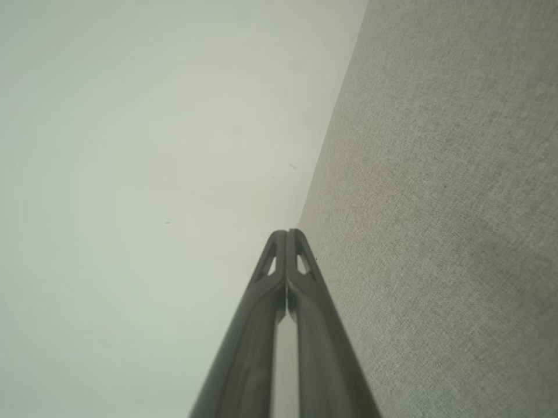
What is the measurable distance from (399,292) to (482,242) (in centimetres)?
6.8

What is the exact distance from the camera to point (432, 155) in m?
0.195

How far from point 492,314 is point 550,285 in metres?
0.030

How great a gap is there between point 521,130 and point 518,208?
0.132 ft

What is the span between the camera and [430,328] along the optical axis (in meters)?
0.159

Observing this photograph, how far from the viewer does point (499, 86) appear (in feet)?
0.513

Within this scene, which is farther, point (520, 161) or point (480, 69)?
point (480, 69)

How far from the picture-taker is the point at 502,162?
140 millimetres

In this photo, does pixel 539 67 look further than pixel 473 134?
No

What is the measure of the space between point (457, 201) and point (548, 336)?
0.272ft

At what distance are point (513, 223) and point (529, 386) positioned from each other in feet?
0.238

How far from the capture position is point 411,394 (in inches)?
6.28

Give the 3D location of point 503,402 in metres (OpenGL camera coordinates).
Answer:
(0.101, -0.087, -0.113)

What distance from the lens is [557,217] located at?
11.0 cm

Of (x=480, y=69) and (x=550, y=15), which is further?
(x=480, y=69)

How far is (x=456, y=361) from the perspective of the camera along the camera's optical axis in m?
0.138

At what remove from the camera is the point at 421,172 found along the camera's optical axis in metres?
0.200

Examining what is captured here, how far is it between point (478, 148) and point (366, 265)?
119 mm

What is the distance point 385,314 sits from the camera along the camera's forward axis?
20.0 centimetres

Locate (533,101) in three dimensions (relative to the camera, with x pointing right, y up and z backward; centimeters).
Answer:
(12.4, 5.3, -13.2)

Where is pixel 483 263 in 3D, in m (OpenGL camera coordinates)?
(0.105, -0.028, -0.137)
